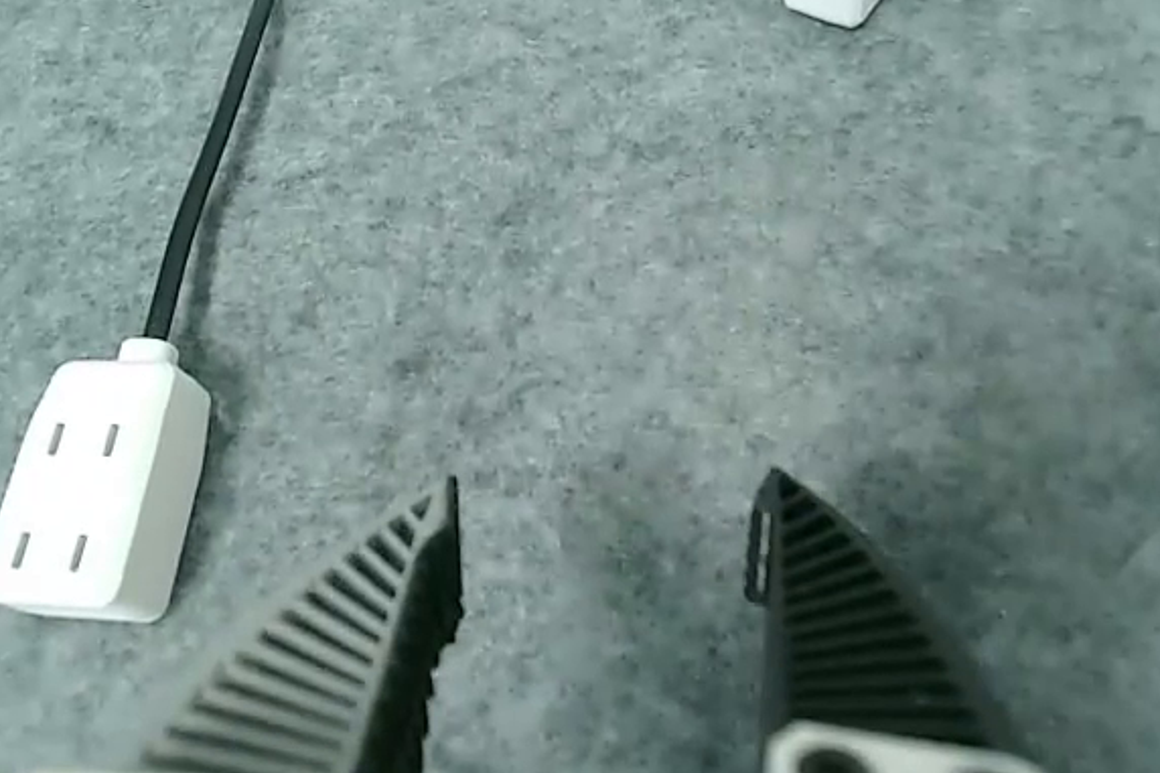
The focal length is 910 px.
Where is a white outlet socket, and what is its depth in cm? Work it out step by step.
Pixel: (90, 489)
Edges: (66, 617), (136, 340)
Size in the image = √((136 − 66)² + (617 − 340)²) = 286 px
Physical size ≈ 5.0 cm
Depth = focal length × physical size ÷ size in the image = 910 × 5.0 ÷ 286 = 15.9 cm
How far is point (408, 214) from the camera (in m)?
0.19
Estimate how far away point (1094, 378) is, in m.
0.15
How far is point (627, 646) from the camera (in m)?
0.15
